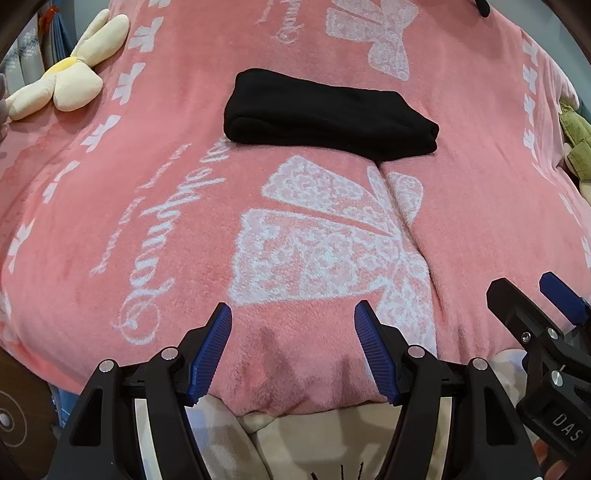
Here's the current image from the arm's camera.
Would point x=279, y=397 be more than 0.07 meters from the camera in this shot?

yes

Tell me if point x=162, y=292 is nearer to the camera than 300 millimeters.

yes

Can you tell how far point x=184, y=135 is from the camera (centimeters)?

approximately 30.4 centimeters

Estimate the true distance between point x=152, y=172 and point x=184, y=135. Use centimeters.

approximately 9.5 centimeters

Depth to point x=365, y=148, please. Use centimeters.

approximately 30.1 centimeters

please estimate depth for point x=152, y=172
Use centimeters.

approximately 24.7 centimeters

